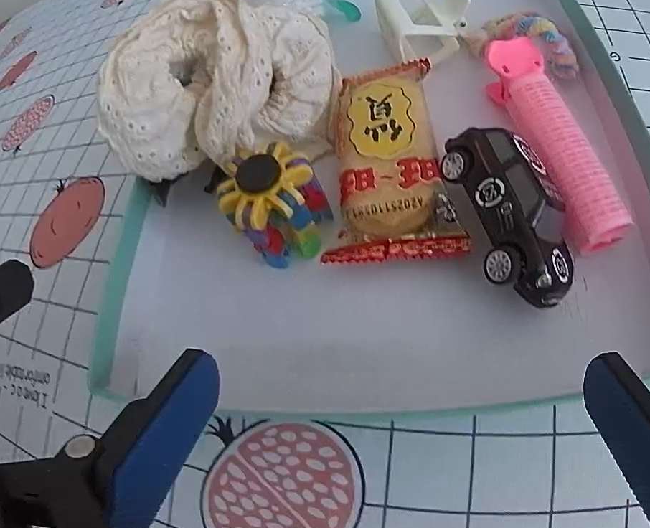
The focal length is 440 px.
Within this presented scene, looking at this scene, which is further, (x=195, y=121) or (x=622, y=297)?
(x=195, y=121)

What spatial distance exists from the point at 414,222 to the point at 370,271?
0.093 ft

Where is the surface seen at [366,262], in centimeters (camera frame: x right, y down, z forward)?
(1.7, 0.0, 17.8)

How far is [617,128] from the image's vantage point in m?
0.16

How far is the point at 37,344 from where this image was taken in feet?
0.70

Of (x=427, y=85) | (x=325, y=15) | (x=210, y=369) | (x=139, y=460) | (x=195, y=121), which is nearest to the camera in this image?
(x=139, y=460)

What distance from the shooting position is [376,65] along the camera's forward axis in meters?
0.23

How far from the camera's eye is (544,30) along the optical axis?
161mm

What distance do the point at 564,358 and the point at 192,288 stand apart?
15.7 cm

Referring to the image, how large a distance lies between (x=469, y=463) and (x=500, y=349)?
4.3 cm

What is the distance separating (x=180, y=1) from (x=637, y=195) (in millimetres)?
213

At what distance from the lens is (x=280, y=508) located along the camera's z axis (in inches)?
5.77

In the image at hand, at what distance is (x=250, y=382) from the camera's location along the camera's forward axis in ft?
0.56

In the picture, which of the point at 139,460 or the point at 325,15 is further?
the point at 325,15

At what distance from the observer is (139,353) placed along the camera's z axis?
0.613 ft

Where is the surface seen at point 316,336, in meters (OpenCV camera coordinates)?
(-0.004, 0.028, 0.170)

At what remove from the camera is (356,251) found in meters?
0.17

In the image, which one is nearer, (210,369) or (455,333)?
(210,369)

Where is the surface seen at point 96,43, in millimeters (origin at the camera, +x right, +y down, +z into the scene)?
(-244, -213, 366)

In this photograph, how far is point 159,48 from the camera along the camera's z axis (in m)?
0.16

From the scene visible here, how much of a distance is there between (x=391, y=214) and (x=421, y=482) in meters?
0.10

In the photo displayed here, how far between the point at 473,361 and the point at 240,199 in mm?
102

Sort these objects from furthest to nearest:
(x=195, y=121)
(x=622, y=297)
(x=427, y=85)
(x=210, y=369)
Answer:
(x=427, y=85) → (x=195, y=121) → (x=622, y=297) → (x=210, y=369)
